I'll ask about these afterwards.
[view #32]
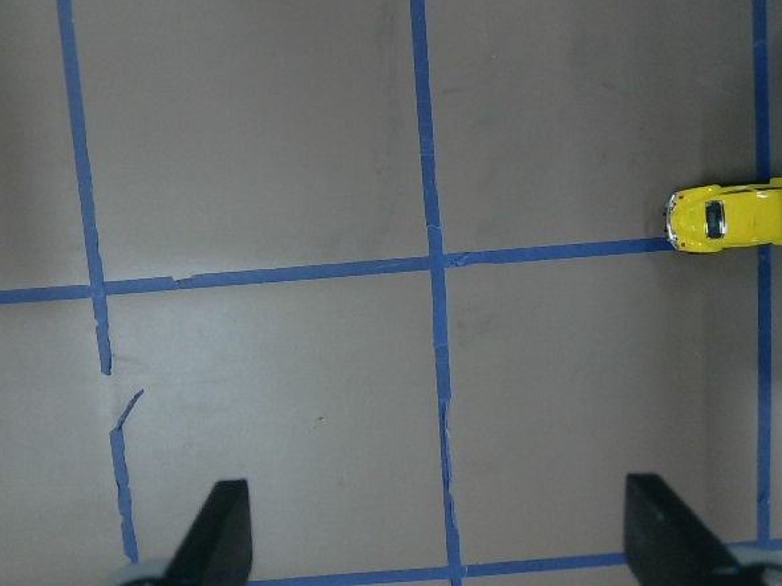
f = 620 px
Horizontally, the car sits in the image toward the right.
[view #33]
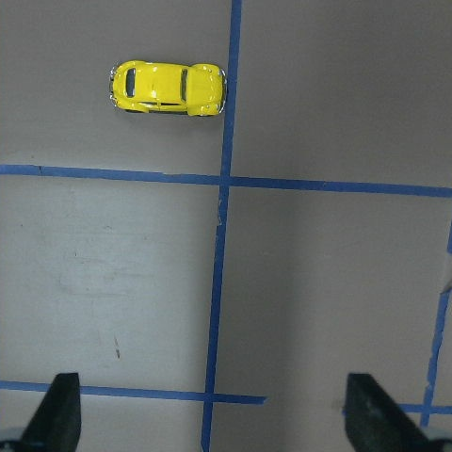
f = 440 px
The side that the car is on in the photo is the left.
